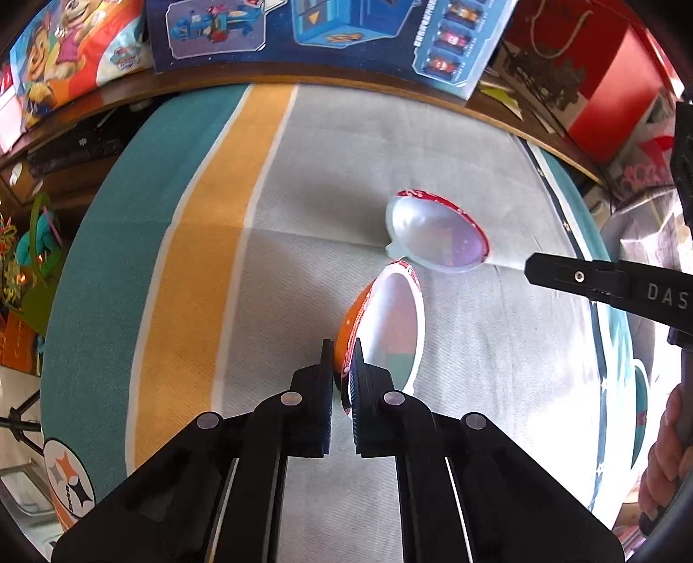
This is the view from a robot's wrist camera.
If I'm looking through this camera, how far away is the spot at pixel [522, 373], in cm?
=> 14.1 centimeters
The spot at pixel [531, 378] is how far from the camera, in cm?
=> 14.0 centimeters
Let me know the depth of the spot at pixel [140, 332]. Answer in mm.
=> 117 millimeters
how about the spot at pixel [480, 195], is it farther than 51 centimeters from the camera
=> no
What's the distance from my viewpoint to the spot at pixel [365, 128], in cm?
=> 21.7 centimeters
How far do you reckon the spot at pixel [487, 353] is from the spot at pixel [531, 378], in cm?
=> 4.6 centimeters
